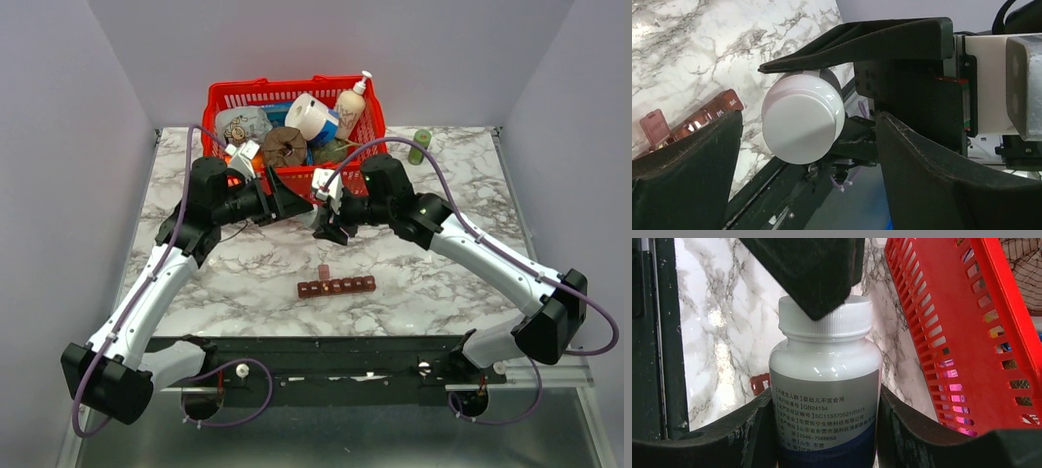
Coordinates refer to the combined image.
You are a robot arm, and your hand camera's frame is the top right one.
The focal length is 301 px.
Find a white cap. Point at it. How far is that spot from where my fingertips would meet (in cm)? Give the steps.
Where the fingertips would meet: at (807, 116), depth ~ 14.9 cm
White cap: at (803, 117), depth ~ 15.5 cm
Ahead = object depth - fingertip depth = 15.5 - 14.9 = 0.6 cm
Right of the fingertips ~ -0.3 cm
Down from the fingertips ~ 0.1 cm
Distance = sqrt(ahead**2 + right**2 + down**2) = sqrt(0.6**2 + (-0.3)**2 + 0.1**2) = 0.7 cm
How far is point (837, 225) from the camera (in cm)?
65.6
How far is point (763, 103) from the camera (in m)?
0.17
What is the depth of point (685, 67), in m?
0.42
